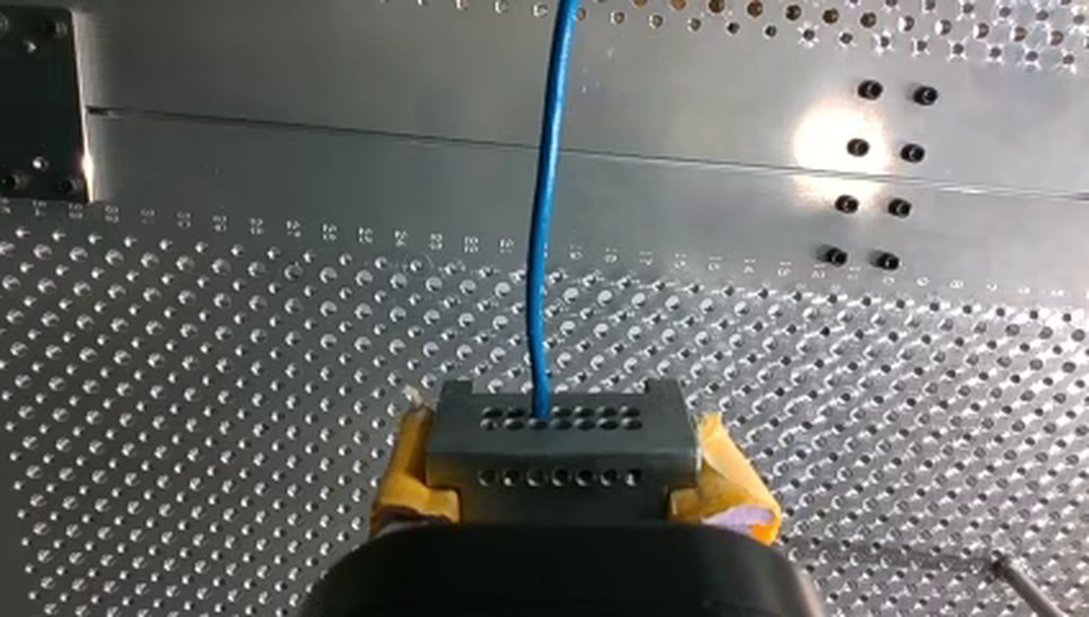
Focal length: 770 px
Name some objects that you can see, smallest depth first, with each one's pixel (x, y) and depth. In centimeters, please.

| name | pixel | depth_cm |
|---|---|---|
| black metal plate | [42, 134] | 41.6 |
| metal rod | [1005, 566] | 50.0 |

